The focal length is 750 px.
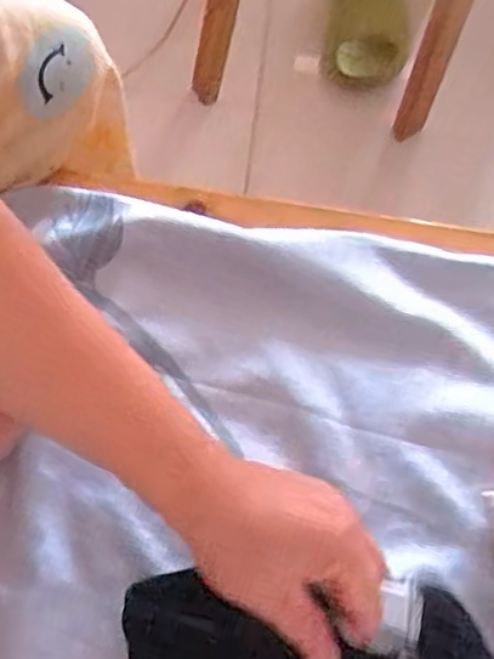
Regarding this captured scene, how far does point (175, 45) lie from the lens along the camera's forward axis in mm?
974

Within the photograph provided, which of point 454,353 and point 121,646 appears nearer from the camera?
point 121,646

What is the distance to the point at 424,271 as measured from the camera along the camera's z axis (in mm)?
546

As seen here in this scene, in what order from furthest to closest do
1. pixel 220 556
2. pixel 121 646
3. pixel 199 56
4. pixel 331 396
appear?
pixel 199 56
pixel 331 396
pixel 121 646
pixel 220 556

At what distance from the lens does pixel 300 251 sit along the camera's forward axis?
51.9cm

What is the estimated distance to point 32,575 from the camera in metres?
0.449

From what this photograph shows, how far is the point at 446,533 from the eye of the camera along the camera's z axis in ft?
1.579

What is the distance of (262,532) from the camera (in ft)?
1.160

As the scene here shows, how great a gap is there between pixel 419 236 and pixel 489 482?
0.565 ft

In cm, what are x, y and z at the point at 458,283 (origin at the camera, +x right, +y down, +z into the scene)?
(14.5, -3.3, 54.3)

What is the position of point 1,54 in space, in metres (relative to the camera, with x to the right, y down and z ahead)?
(-0.154, -0.172, 0.454)

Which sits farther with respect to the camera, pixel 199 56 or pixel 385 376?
pixel 199 56

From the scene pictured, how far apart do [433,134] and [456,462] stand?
1398 mm

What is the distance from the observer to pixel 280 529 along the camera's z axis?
0.353 metres

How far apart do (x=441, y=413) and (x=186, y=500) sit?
220mm

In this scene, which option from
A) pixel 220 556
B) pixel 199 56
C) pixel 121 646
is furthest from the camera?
pixel 199 56

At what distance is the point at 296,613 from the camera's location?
0.363 metres

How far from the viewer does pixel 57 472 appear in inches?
18.23

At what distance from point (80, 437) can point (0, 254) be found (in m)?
0.092

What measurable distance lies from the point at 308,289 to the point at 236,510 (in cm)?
20.3

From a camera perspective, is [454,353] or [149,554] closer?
[149,554]

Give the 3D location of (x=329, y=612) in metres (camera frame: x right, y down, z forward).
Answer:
(0.037, 0.132, 0.363)

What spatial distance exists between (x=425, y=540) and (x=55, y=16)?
0.413 m
